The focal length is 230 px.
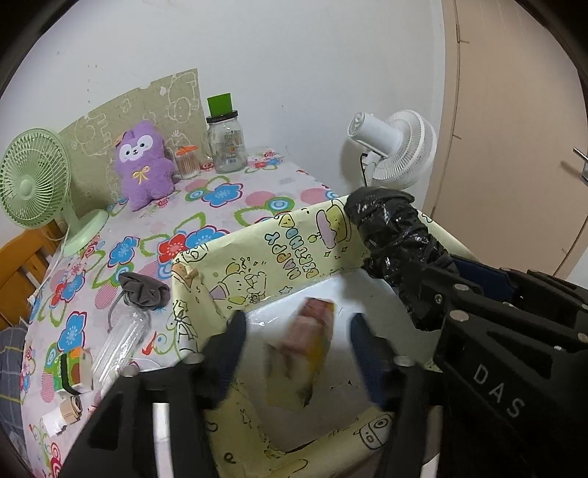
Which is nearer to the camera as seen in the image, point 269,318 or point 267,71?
point 269,318

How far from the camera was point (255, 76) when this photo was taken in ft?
1.54

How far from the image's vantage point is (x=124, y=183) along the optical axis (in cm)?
38.7

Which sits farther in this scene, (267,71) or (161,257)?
(267,71)

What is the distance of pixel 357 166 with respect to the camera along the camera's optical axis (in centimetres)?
83.2

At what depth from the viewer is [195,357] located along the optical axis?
0.07 meters

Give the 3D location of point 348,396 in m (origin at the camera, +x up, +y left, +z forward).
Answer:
(-0.112, -0.042, 0.155)

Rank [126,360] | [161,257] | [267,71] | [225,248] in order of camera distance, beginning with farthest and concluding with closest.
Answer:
[267,71], [161,257], [126,360], [225,248]

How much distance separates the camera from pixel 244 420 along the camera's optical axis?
10.3 centimetres

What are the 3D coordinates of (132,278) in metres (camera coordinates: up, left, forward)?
(-0.023, 0.179, 0.199)

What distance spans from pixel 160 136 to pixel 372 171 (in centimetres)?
62.9

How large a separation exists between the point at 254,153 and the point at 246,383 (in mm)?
573

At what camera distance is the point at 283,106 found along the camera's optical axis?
1.850 feet

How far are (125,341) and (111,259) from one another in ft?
0.64

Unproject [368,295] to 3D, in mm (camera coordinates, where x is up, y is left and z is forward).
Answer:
(-39, -72, 220)

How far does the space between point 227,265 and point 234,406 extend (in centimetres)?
10.0

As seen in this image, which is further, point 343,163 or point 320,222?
point 343,163

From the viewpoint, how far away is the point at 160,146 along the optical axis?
0.41 metres

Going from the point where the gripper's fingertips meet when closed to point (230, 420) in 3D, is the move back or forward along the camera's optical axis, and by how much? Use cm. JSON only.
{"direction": "back", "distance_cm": 4.3}

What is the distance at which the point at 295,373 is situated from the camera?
8.5 cm

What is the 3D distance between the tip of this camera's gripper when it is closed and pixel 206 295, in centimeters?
7.7

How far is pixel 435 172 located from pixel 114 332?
4.467 feet

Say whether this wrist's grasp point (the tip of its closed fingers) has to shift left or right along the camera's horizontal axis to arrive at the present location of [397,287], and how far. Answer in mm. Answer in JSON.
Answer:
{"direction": "right", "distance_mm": 65}

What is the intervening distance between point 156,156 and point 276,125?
1.184 feet

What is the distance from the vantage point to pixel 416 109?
74.9 centimetres

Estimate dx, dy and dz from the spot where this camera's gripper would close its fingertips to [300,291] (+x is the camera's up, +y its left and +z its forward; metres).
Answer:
(0.001, -0.004, 0.093)

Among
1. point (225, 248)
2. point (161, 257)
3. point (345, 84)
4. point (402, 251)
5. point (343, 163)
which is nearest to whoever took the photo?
point (402, 251)
